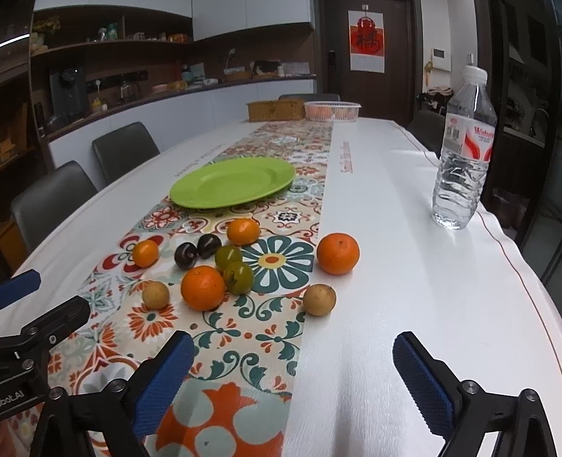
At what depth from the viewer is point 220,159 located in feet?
1.99

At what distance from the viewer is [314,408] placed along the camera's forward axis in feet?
0.43

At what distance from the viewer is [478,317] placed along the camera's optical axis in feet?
0.55

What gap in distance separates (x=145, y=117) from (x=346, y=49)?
72.87 inches

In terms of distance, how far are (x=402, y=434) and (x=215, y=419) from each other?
123mm

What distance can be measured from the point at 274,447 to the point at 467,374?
15.0 centimetres

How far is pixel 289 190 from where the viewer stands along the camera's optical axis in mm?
406

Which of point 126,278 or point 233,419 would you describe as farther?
point 126,278

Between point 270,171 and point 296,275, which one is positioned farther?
point 270,171

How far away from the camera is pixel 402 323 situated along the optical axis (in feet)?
0.59

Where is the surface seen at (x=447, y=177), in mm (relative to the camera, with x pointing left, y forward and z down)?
(-210, 267, -72)

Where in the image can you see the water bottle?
(462, 153)

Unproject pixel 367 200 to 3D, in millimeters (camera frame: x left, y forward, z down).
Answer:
(-129, 362, -44)

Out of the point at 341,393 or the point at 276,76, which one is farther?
the point at 276,76

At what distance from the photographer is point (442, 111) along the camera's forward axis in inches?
63.24

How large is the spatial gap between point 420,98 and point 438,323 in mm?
2339

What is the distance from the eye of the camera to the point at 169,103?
1.44 meters

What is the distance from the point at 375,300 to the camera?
20.4 cm
